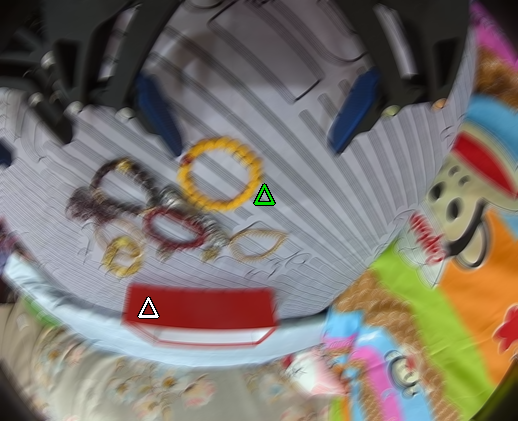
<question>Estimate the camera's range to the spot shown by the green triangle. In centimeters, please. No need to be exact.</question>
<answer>17</answer>
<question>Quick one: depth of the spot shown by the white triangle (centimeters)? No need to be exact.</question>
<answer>23</answer>
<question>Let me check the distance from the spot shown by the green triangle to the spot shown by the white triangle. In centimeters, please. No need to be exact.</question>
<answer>23</answer>
